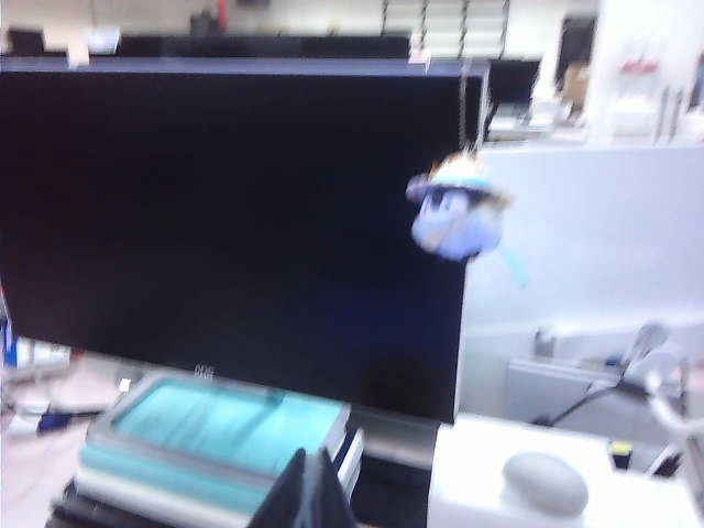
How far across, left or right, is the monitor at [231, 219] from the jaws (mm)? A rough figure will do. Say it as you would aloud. left one hundred thirteen millimetres
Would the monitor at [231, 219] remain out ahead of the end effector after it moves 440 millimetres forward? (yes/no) no
